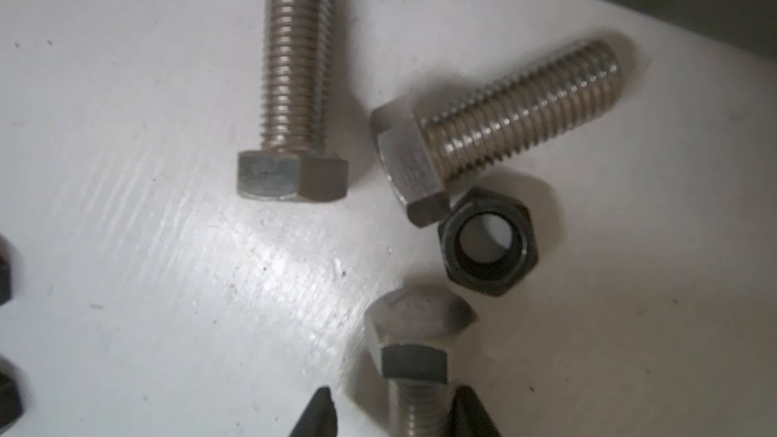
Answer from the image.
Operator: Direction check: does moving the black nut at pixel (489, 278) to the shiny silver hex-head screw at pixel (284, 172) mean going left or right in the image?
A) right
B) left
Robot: B) left
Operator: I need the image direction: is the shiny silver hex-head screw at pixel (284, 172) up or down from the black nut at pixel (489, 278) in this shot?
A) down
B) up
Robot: B) up
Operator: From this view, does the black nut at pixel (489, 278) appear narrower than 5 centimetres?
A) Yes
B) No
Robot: A) Yes
